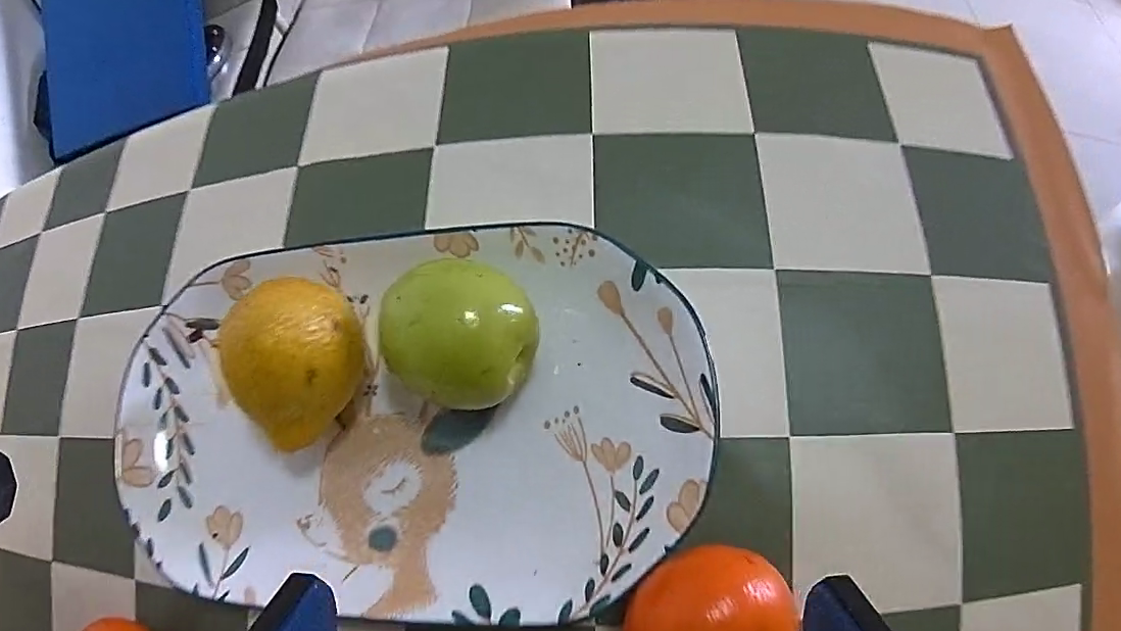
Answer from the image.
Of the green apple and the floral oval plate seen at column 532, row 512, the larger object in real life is the floral oval plate.
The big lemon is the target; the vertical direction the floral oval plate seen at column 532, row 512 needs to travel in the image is up.
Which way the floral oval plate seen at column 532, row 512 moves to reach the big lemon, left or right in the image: left.
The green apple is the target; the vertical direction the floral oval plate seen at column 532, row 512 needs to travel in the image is up.
